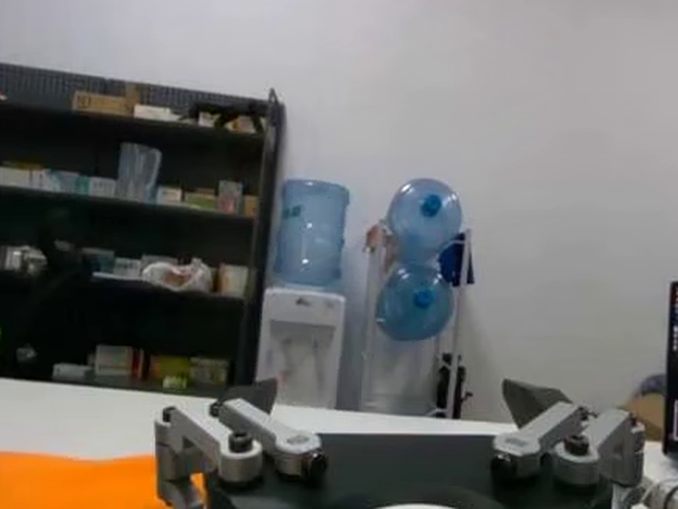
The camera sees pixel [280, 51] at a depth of 87.8 inches.
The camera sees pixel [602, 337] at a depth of 89.5 inches.
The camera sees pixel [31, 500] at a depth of 17.7 inches.
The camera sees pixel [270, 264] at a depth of 84.0 inches.
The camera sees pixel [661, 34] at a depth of 89.7 inches.
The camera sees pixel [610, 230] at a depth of 89.5 inches.
